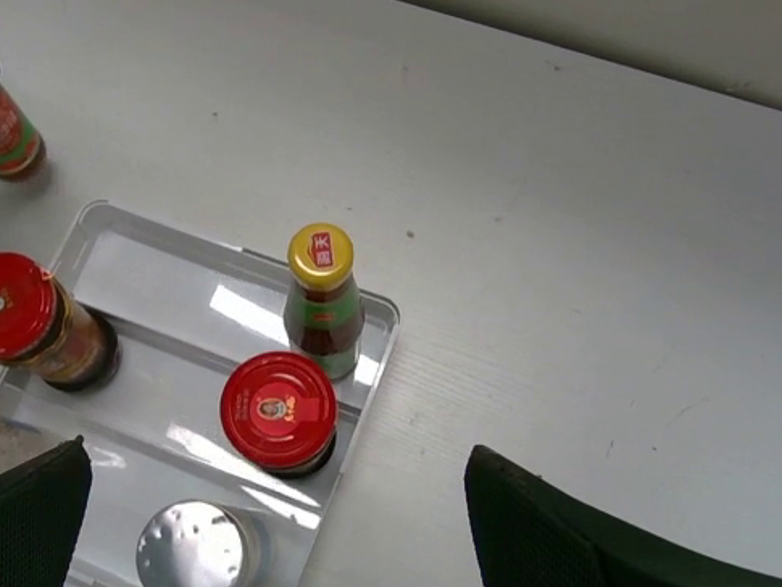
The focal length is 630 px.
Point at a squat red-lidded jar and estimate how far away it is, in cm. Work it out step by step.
Pixel: (278, 407)
Edge pixels: (221, 415), (336, 415)
Size in pixels = 336 - 221 = 115 px
Actual size ~ 6.4 cm
Distance = focal length * actual size / size in pixels = 630 * 6.4 / 115 = 35.1 cm
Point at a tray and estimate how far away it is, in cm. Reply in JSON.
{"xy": [192, 303], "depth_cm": 51.6}
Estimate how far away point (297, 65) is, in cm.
56.8
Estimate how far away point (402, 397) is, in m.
0.495
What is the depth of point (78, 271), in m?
0.522
